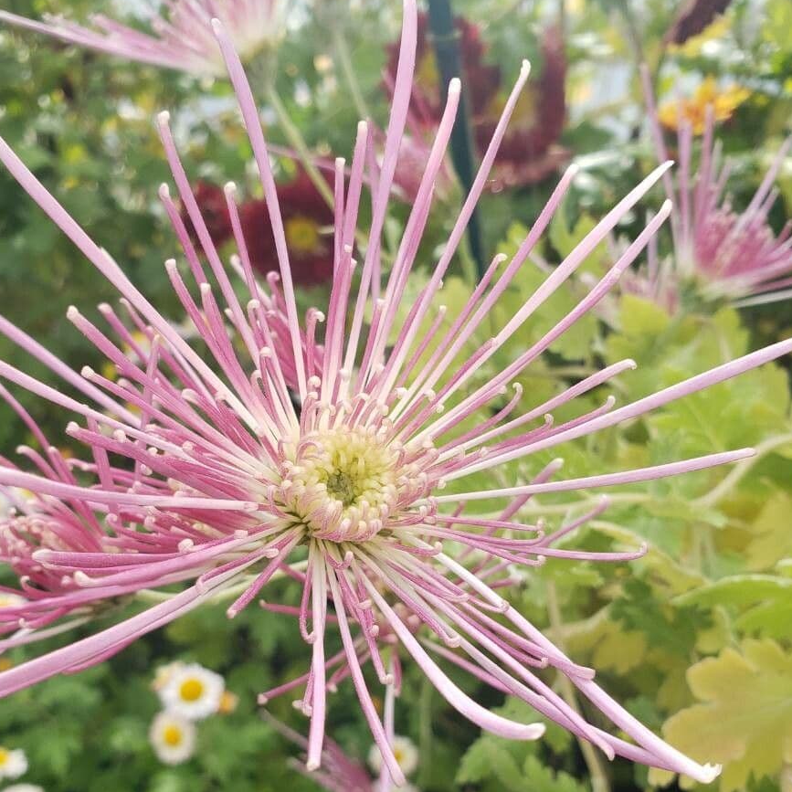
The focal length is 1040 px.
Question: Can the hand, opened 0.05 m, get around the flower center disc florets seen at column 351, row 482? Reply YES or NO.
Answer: YES

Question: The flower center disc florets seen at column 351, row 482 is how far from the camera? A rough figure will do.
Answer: 17 cm, roughly.

